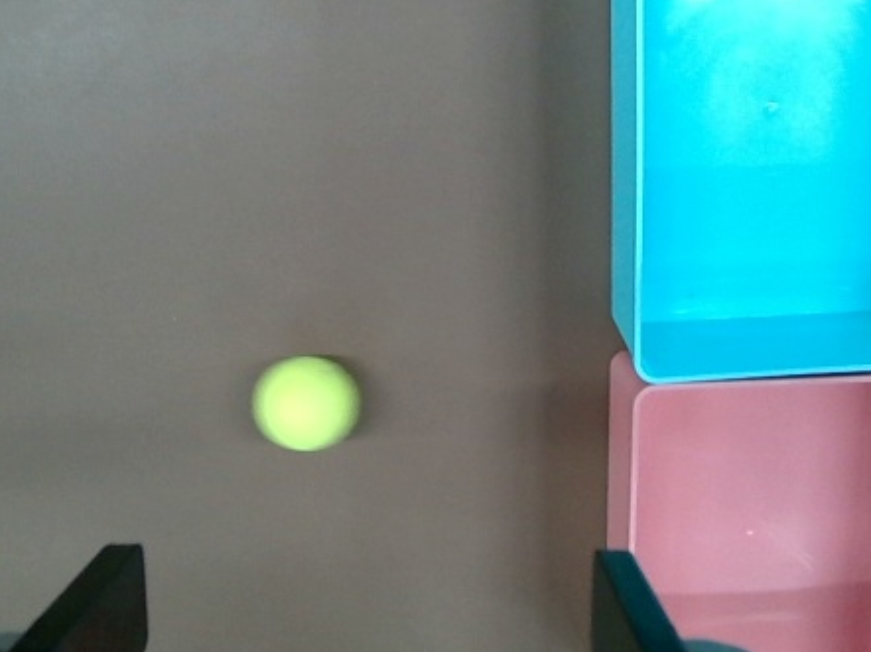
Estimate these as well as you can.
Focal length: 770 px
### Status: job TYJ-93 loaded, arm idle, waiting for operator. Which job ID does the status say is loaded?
The loaded job is TYJ-93.

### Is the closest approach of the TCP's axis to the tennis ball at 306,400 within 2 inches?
No

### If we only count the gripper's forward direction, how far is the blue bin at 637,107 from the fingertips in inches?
11.3 inches

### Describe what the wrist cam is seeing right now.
A round yellow-green object sits on a plain grey-brown surface. Along the right side are two open bins, a bright blue one above a pink one, both cut off by the frame. Dark gripper fingers poke in at the bottom edge.

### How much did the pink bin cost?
Can't tell the price of the pink bin from a photo.

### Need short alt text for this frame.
Gripper view of workspace with ball and bins

